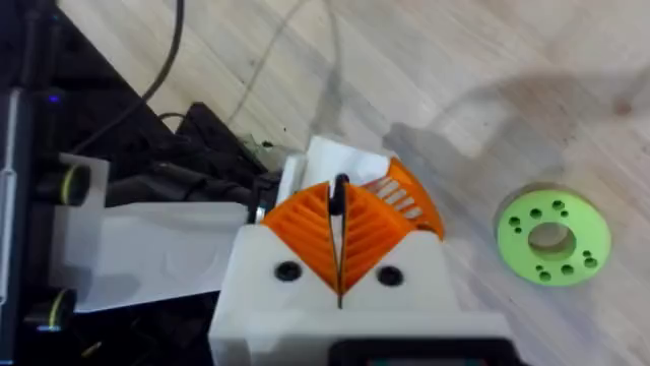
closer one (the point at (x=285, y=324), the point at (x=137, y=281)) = point at (x=285, y=324)
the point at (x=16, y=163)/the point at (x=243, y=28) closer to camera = point at (x=16, y=163)
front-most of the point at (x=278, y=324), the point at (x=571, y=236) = point at (x=278, y=324)
